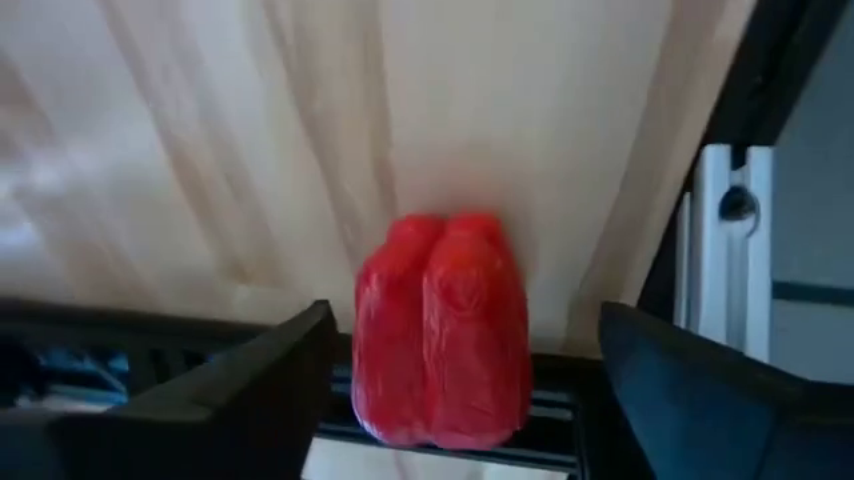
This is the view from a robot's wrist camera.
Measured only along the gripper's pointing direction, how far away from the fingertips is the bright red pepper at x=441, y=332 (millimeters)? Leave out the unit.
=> 9
